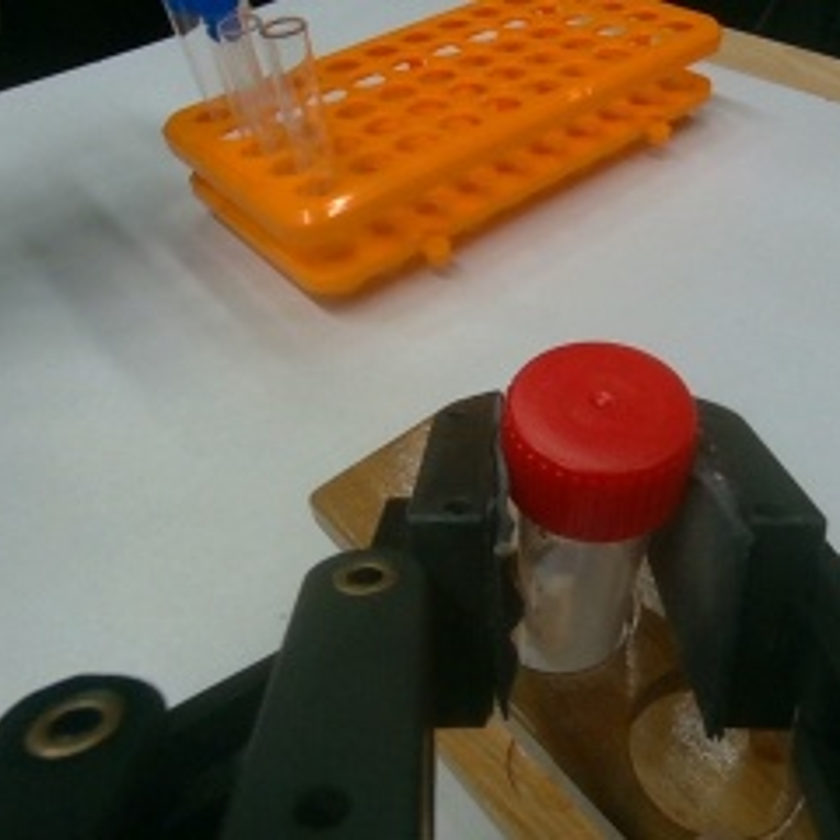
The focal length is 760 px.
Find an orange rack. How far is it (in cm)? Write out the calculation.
Position in the image: (498, 96)
Opposite edges: (222, 218), (719, 39)
Size in pixels = sqrt((719 - 222)**2 + (218 - 39)**2) = 528 px
Actual size ~ 24.5 cm
Distance = focal length * actual size / size in pixels = 760 * 24.5 / 528 = 35.3 cm
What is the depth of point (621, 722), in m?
0.10
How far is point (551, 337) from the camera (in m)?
0.29
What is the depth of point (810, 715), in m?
0.07
